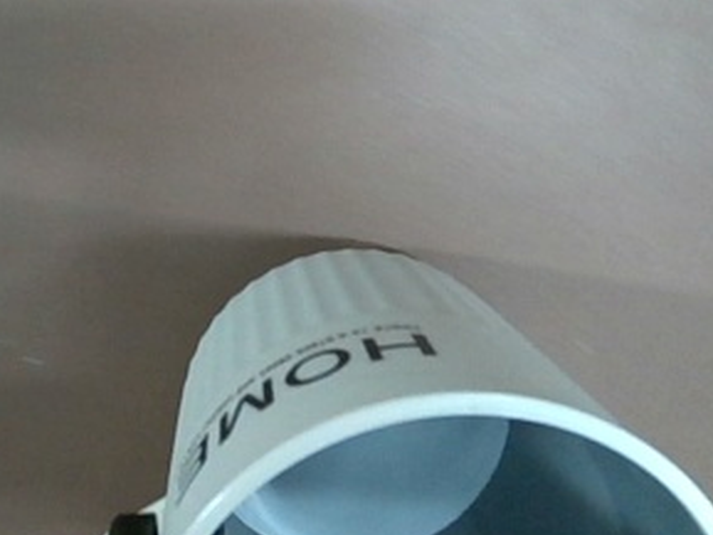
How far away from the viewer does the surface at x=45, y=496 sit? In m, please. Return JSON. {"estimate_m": 0.225}
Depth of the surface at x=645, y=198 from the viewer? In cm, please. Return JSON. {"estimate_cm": 21.8}
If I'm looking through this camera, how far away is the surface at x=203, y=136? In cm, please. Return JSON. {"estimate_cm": 20.8}
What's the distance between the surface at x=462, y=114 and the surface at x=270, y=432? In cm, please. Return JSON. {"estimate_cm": 10.8}
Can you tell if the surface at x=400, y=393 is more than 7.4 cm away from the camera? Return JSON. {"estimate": true}
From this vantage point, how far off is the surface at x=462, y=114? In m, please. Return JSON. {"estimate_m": 0.211}
